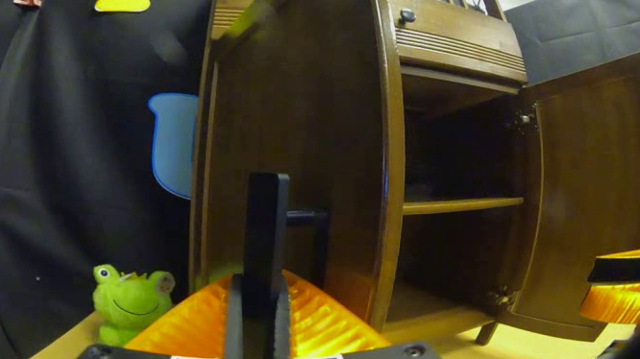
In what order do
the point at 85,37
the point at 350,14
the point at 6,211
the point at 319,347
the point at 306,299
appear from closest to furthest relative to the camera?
1. the point at 319,347
2. the point at 306,299
3. the point at 350,14
4. the point at 6,211
5. the point at 85,37

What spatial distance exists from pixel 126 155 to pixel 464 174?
2.729 feet

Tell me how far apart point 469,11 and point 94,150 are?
0.934 m

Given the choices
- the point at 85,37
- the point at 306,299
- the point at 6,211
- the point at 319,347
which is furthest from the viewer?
the point at 85,37

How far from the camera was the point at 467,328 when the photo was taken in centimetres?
47.4

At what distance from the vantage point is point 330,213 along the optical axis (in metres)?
0.154

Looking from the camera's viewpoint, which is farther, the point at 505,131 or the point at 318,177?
the point at 505,131

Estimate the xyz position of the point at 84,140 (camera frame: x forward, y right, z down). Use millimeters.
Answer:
(615, -601, -95)

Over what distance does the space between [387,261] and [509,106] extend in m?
0.550

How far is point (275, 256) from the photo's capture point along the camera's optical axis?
0.118 metres

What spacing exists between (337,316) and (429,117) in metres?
0.715

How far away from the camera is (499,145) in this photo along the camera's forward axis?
55.5 centimetres

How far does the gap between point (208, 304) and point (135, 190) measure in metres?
0.714

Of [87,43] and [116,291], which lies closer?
[116,291]

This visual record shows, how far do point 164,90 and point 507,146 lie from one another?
83.1 cm

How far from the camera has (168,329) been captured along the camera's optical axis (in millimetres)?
84

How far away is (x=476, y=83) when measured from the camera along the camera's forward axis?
46.0 cm

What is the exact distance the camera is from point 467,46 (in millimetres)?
442

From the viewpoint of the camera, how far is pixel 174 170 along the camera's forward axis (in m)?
0.728

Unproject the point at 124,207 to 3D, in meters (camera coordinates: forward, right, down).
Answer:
(0.671, -0.490, 0.100)

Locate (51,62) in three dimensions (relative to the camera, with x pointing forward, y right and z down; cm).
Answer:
(54.7, -73.2, -34.8)

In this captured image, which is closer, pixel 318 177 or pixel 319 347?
pixel 319 347

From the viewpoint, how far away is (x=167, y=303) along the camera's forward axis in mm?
423
